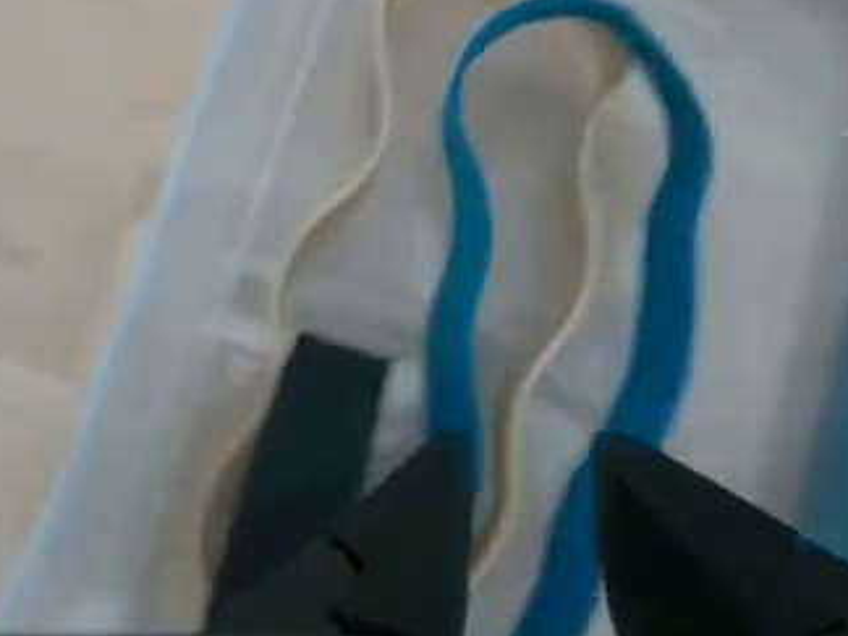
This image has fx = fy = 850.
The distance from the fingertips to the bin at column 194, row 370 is 8.1 cm.
